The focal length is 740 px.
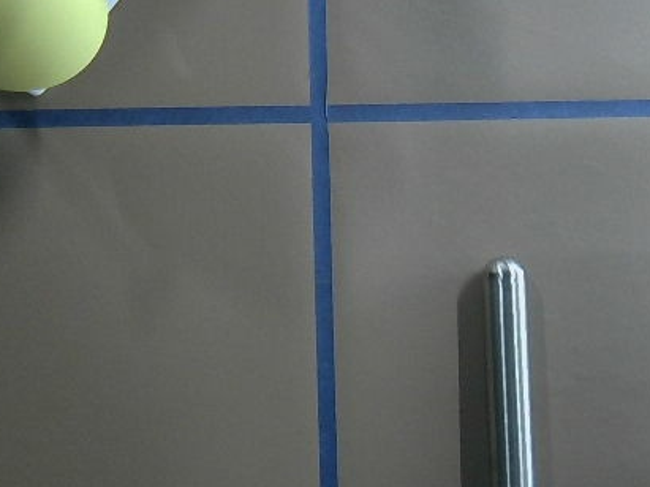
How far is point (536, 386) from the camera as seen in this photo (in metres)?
0.400

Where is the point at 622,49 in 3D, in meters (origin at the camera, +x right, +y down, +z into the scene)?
(0.168, -0.109, 0.407)

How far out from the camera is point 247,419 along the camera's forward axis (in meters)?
0.403

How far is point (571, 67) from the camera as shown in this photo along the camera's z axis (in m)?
0.408

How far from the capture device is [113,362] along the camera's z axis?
40.6 cm

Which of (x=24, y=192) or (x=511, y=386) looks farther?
(x=24, y=192)

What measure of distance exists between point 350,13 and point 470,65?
73 millimetres

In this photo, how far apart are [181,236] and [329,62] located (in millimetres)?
126

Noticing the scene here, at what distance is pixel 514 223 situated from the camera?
0.405m

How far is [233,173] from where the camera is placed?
0.409m

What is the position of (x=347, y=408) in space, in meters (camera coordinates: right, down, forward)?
(0.012, 0.091, 0.402)

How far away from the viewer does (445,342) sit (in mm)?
402

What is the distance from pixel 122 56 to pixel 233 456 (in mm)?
226

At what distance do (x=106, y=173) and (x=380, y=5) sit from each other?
0.577ft

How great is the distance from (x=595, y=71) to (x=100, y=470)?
350 mm

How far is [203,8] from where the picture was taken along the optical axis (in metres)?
0.414

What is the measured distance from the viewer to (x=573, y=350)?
15.76 inches

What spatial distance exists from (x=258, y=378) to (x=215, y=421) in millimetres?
32

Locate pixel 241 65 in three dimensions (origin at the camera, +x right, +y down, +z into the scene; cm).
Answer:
(-4.6, -9.7, 41.2)
